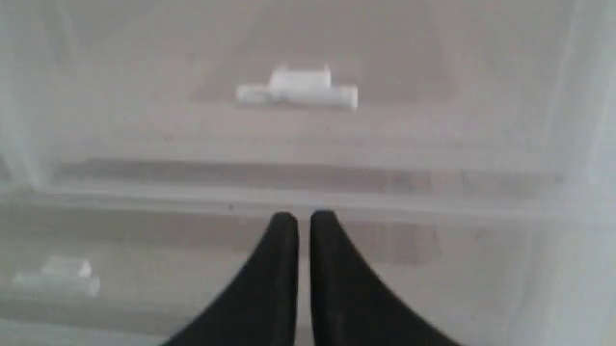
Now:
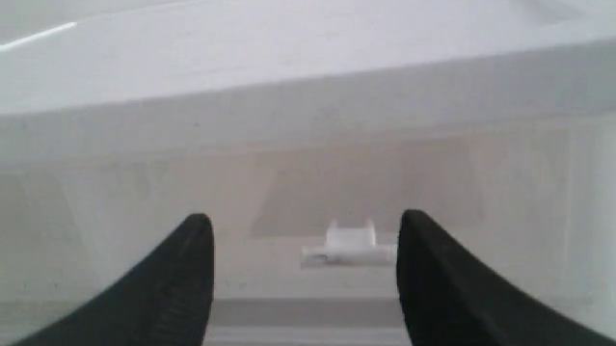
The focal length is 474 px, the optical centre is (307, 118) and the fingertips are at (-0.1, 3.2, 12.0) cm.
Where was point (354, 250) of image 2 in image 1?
[303, 90]
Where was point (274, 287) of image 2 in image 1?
[213, 149]
